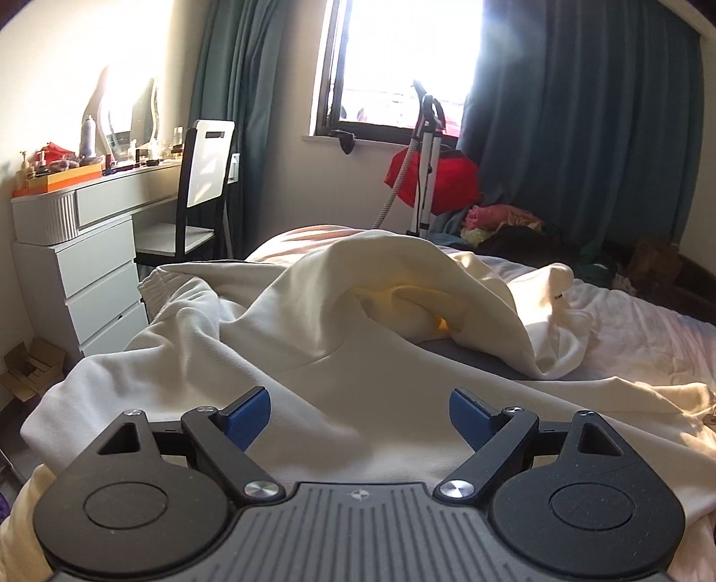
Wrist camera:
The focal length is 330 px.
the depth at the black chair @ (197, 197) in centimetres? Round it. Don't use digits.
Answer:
one hundred twenty-one centimetres
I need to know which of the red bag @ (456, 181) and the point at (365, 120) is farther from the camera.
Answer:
the point at (365, 120)
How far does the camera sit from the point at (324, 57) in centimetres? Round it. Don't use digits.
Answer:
one hundred fifty-one centimetres
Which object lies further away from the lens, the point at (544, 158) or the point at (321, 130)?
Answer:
the point at (321, 130)
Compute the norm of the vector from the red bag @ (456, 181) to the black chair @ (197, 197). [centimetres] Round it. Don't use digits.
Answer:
one hundred eleven centimetres
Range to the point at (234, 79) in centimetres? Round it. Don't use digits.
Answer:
one hundred forty-four centimetres
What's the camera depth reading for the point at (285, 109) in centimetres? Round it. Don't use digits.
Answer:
one hundred sixty-two centimetres
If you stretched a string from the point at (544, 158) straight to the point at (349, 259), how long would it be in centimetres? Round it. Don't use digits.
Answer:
one hundred sixty-six centimetres
